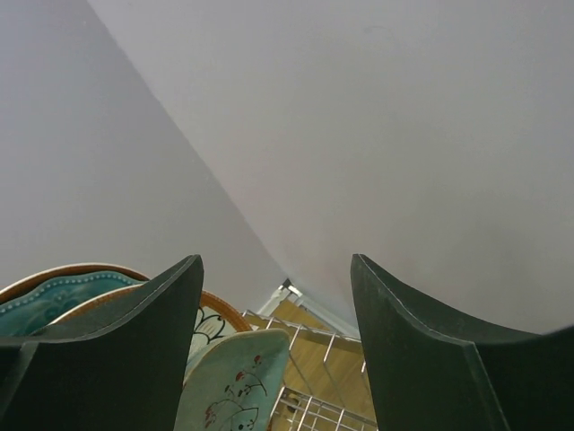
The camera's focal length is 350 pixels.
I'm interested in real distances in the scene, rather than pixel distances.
Length of the straight line joining point (83, 88) and point (379, 354)? Around 54.9 cm
Length of the straight line joining point (268, 276) and point (507, 138)? Around 64.7 cm
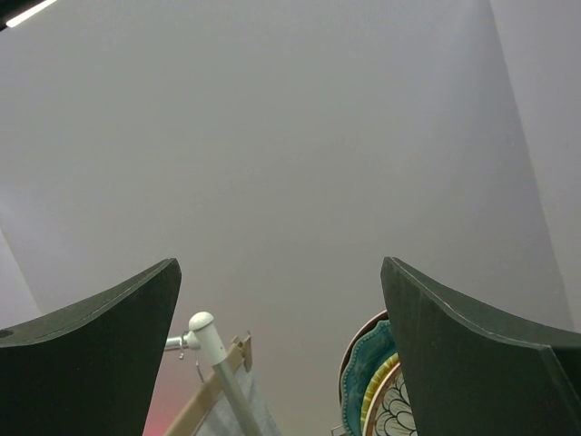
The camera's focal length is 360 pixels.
Length of the straight line joining point (164, 295) and point (519, 93)? Around 67.7 cm
Length of the straight line joining point (418, 130) and point (545, 268)? Around 35.7 cm
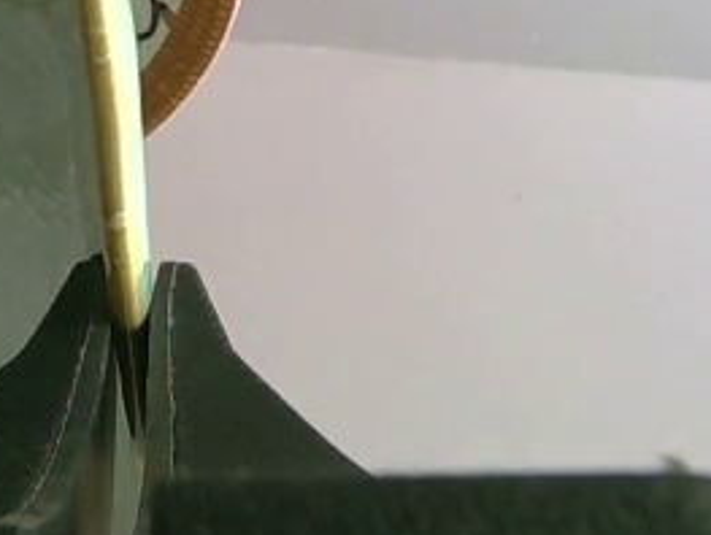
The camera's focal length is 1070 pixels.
Length of the straight line joining point (260, 20) and point (504, 341)? Around 26.9 cm
Length of the straight line joining point (306, 503) and point (258, 106)? Around 59.1 cm
